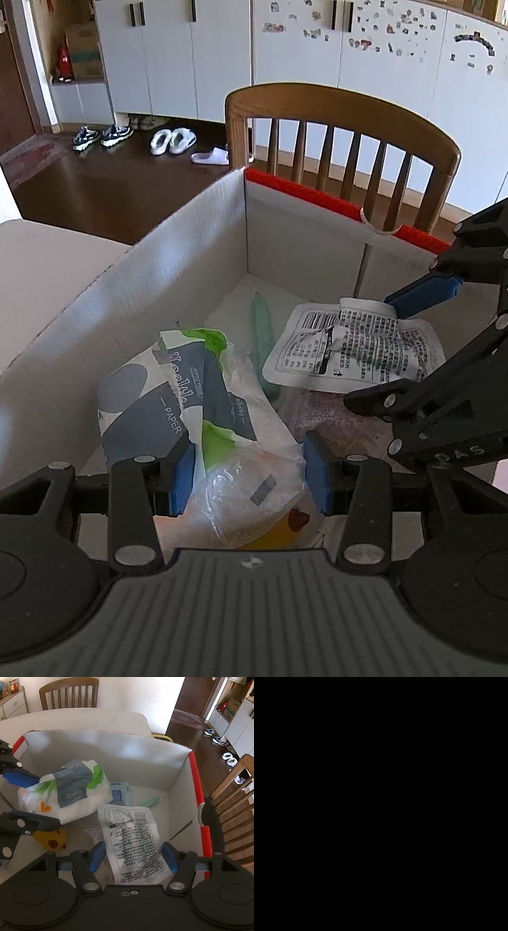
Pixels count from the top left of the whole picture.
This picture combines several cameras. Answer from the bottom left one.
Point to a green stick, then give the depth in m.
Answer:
(149, 802), 0.245 m

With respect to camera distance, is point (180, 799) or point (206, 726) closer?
point (180, 799)

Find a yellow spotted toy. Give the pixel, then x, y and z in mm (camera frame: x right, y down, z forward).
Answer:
(52, 839), at (-93, 42, 160)

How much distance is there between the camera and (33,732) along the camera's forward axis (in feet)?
0.549

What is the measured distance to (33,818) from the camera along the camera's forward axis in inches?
3.78

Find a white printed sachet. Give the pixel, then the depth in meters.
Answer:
(136, 844), 0.132 meters

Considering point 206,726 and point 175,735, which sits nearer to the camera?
point 175,735

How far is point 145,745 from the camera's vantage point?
188 mm

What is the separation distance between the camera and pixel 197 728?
188.7cm

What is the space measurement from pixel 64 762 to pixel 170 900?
237mm

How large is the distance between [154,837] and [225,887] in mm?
99

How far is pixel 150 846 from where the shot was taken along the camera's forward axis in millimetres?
136

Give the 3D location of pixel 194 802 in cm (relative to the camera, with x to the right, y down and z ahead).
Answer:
(7.6, -0.3, 15.1)

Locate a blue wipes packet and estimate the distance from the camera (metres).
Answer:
(118, 794), 0.235 metres

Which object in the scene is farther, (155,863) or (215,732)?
(215,732)

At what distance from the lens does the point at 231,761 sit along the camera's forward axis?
4.869ft

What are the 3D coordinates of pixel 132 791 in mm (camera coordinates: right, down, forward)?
(9, -22, 255)

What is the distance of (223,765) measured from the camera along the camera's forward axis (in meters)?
1.515

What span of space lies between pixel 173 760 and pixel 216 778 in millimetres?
1501

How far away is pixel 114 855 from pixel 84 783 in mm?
78

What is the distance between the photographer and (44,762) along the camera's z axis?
217 millimetres
